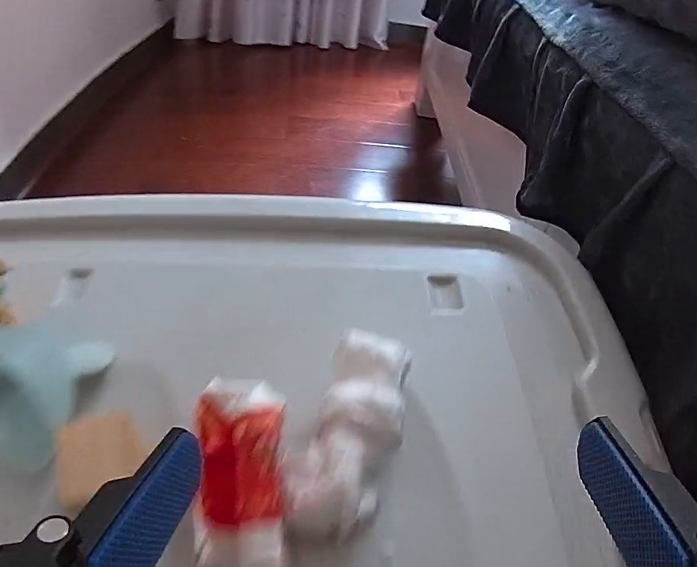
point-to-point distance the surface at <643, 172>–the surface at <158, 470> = 11.6 inches.
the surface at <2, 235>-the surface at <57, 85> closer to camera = The surface at <2, 235>.
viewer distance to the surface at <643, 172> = 9.7 inches.
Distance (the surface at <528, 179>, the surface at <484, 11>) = 12.4 inches.
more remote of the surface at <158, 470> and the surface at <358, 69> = The surface at <358, 69>.
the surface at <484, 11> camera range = 21.8 inches.
